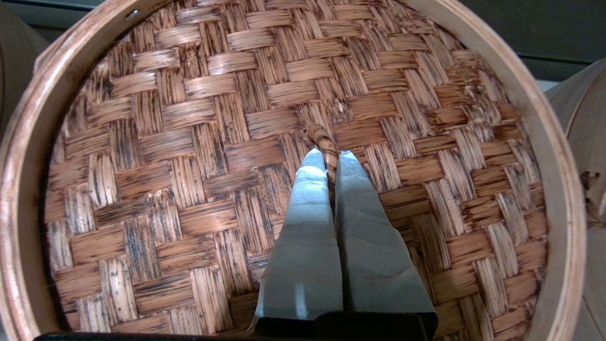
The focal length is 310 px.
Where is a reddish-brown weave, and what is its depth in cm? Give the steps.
Position in the image: (182, 143)
Edges: (51, 162), (538, 172)
Span in the image = √((538 - 51)² + (172 - 162)²) = 487 px
Physical span ≈ 24.3 cm
Depth = focal length · physical span / span in the image = 310 · 24.3 / 487 = 15.5 cm
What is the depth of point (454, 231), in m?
0.151
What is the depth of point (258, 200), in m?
0.141
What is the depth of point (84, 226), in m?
0.135
